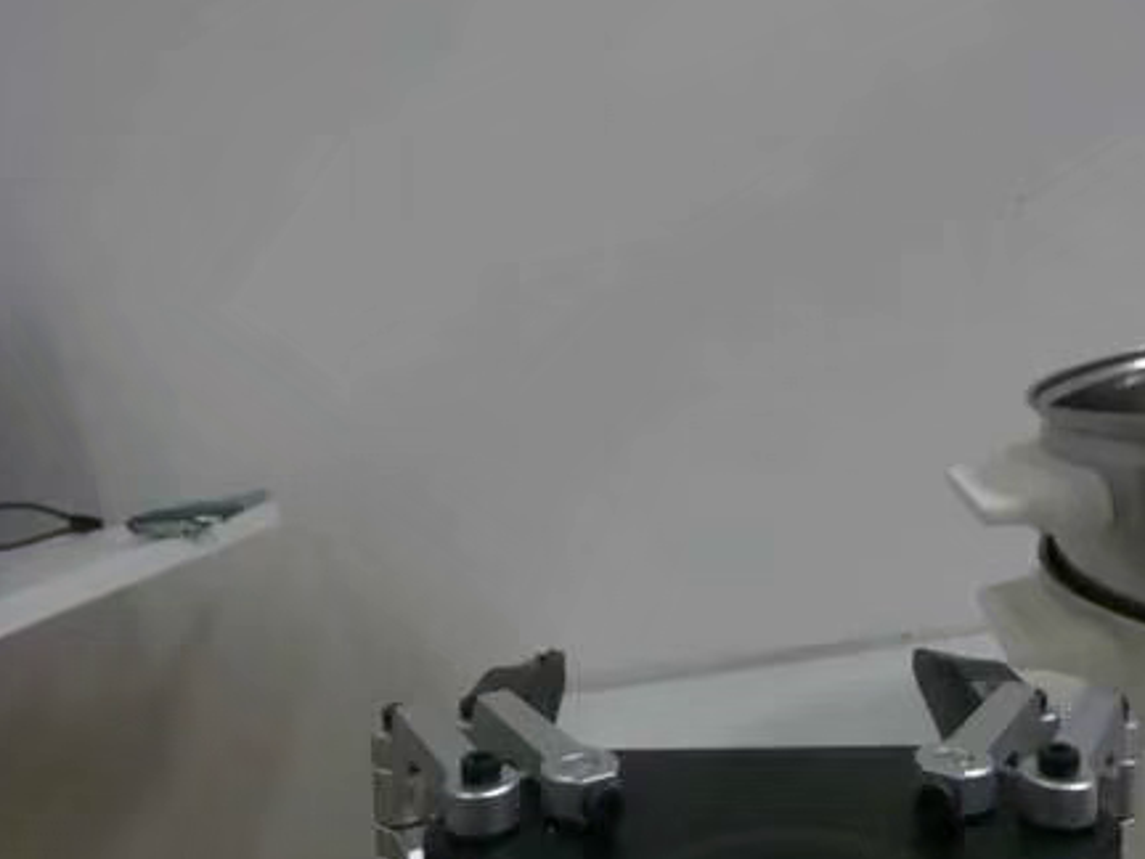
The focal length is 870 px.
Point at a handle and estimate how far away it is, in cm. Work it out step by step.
Pixel: (1027, 489)
Endpoints: (952, 486), (1106, 486)
Size in the image = 1106 - 952 = 154 px
Real size ≈ 6.0 cm
Distance = focal length · real size / size in the image = 870 · 6.0 / 154 = 33.9 cm
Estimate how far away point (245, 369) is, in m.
0.713
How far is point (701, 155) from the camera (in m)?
0.655
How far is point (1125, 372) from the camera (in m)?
0.437
